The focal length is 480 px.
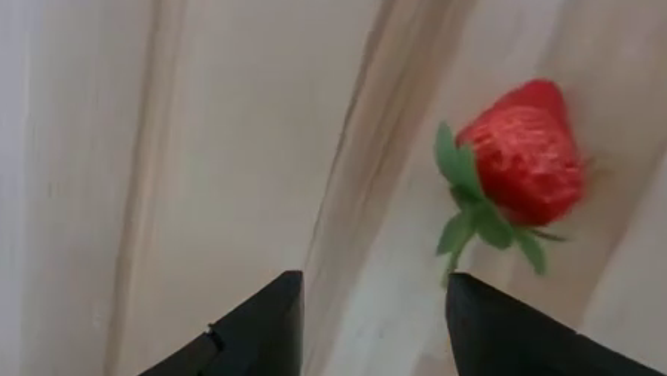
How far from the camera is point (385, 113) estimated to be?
13.2 centimetres

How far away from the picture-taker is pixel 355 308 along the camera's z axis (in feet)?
0.502

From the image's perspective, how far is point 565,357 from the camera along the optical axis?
0.215 ft

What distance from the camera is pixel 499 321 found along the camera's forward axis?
78 mm

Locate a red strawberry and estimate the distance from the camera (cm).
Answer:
[525, 155], 10.2 cm

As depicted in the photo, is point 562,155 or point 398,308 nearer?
point 562,155

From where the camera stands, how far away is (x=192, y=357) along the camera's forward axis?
0.065 m

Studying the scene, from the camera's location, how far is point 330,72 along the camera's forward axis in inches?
5.09

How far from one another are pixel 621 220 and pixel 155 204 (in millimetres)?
137

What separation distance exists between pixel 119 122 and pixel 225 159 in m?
0.031

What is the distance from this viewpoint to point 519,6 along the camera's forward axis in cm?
12.1

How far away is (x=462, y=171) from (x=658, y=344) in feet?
0.336

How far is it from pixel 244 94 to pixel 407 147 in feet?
0.155

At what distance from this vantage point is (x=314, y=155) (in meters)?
0.137

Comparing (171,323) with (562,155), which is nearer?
(562,155)

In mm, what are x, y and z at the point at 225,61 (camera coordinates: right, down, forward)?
(-29, -34, 130)

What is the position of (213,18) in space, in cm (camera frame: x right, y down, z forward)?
(-3.1, -4.4, 12.7)
